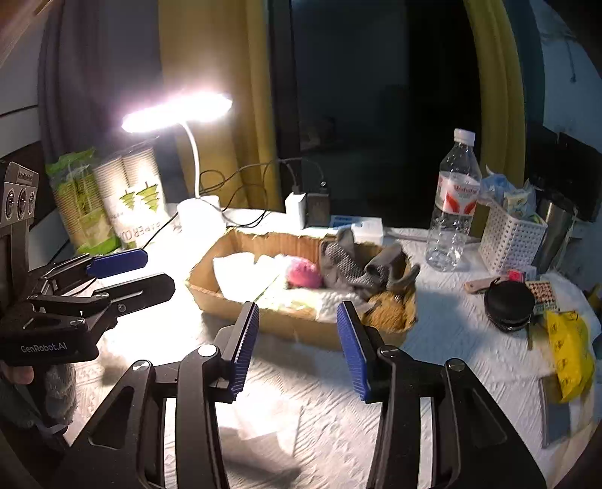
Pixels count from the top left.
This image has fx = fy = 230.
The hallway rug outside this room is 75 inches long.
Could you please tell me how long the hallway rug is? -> 75 inches
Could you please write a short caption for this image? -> Robot grippers reach toward a box of soft items on a lamp-lit table.
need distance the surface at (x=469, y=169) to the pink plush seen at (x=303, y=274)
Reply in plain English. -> distance from the surface at (x=469, y=169) to the pink plush seen at (x=303, y=274) is roughly 27.4 centimeters
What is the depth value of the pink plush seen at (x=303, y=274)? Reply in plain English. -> Seen from the camera, the pink plush seen at (x=303, y=274) lies at a depth of 27.7 centimeters.
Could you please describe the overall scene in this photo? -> A table with a white covering holds an open cardboard box of soft items, lit by a bright desk lamp. Around it are a clear plastic bottle, packs of stacked paper cups, a white basket and a few small objects. Black gripper jaws with blue-tipped fingers reach in from the foreground, and a dark window with yellow and grey curtains is behind the table.
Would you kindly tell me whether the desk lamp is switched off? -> No, it is on.
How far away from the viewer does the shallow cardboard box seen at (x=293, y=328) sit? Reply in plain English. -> Looking through the camera, the shallow cardboard box seen at (x=293, y=328) is about 22.7 centimeters away.
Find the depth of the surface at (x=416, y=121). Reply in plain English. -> The distance between the lens and the surface at (x=416, y=121) is 63.4 centimeters.
